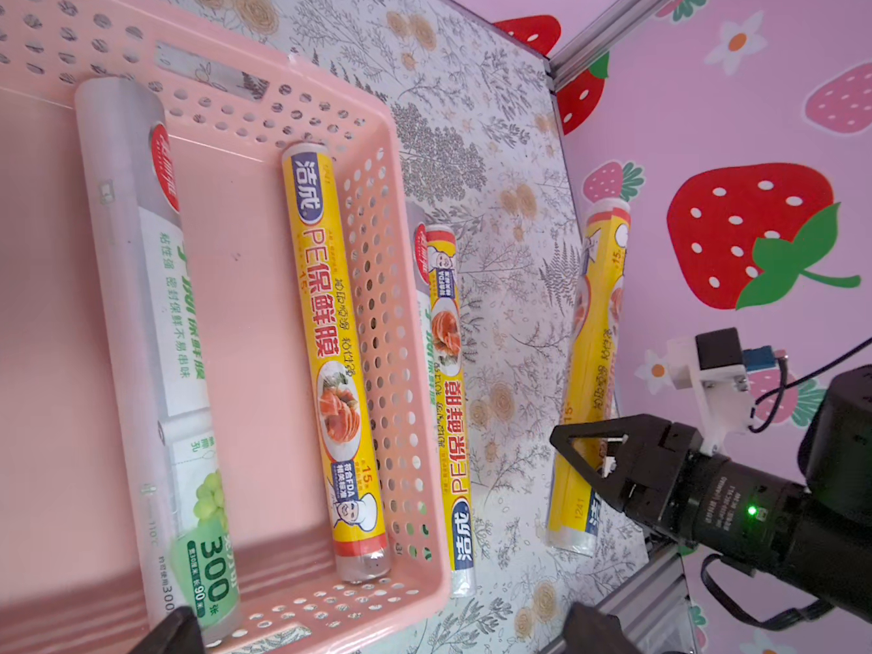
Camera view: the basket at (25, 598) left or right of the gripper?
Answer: Left, that's it.
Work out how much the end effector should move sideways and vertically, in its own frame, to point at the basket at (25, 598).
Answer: Go 19.0 cm left and 11.3 cm down.
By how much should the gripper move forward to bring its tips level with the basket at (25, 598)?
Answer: 9.0 cm.
